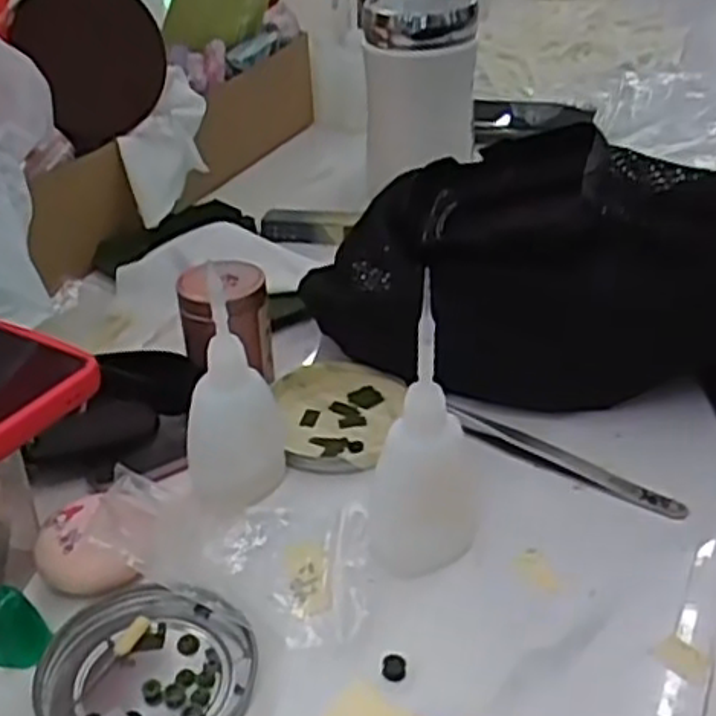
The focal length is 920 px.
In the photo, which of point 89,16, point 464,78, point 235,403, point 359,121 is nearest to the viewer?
point 235,403

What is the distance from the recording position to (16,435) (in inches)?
12.91

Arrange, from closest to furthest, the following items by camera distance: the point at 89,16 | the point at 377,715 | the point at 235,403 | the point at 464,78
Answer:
the point at 377,715, the point at 235,403, the point at 89,16, the point at 464,78

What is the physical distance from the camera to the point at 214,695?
32.8cm

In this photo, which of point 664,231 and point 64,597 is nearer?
point 64,597

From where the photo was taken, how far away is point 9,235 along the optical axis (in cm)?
48.4

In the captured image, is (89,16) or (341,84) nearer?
(89,16)

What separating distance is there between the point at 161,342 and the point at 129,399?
90 mm

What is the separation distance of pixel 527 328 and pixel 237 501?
16.0cm

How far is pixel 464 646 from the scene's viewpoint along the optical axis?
342mm

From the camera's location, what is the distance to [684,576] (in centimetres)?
37.1

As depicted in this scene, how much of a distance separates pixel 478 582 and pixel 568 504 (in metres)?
0.064

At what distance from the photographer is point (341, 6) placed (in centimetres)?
102.4

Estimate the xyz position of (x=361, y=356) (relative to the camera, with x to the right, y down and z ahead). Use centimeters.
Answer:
(0.1, -0.1, 48.2)

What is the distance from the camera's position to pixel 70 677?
337 mm

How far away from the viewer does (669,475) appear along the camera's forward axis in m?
0.418

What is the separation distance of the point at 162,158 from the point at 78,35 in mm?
92

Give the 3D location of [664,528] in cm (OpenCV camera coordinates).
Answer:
(12.9, 7.2, 39.4)

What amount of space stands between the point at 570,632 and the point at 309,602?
0.329 feet

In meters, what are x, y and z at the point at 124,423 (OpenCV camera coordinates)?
(-0.114, 0.032, 0.443)

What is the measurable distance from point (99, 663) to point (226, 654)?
0.048m

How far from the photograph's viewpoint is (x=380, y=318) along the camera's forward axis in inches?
18.36

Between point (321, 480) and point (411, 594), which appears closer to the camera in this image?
point (411, 594)
